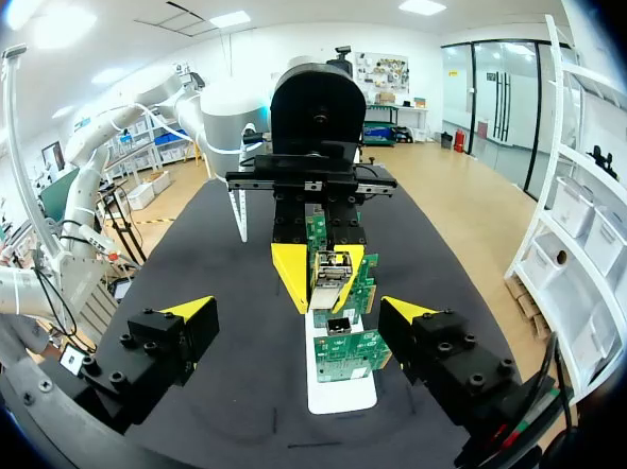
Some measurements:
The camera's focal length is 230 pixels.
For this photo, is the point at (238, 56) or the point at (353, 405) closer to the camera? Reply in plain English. The point at (353, 405) is nearer the lens.
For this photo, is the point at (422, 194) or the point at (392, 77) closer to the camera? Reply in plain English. The point at (422, 194) is nearer the lens.
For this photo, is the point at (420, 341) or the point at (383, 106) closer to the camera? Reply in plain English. The point at (420, 341) is nearer the lens.
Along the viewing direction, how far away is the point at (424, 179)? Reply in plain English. 2.42m, roughly.
